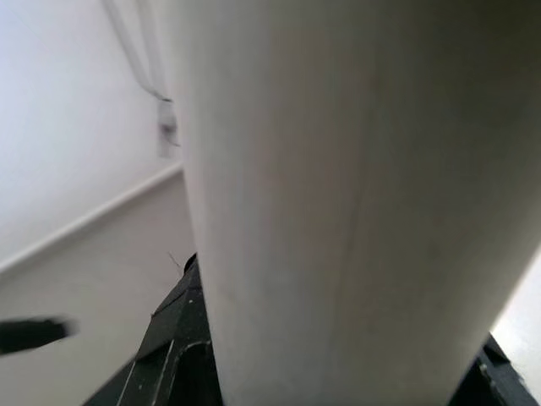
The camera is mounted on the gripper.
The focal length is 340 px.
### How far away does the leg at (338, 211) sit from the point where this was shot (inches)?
Approx. 1.9 inches.

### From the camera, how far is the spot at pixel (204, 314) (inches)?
Approx. 2.7 inches.

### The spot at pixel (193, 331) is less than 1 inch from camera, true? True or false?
False.

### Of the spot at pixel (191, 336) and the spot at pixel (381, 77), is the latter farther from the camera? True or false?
False.

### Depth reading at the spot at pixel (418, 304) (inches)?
Approx. 2.1 inches.

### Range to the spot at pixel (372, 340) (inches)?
Approx. 2.3 inches.

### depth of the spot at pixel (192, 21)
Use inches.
Approx. 1.7 inches.

